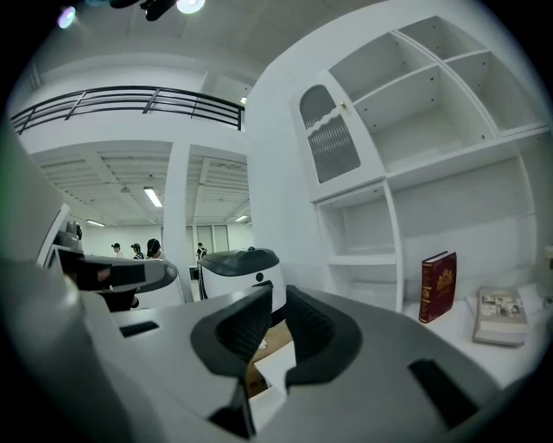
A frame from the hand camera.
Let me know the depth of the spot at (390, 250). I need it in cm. roughly 49.5 cm
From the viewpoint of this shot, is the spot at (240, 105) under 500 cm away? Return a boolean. true
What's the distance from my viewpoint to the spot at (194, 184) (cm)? roughly 273.9 cm
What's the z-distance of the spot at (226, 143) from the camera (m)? roughly 1.641 m
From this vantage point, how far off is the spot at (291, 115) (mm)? roughly 638 mm
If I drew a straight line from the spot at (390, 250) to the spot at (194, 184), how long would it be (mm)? roughly 3533 mm
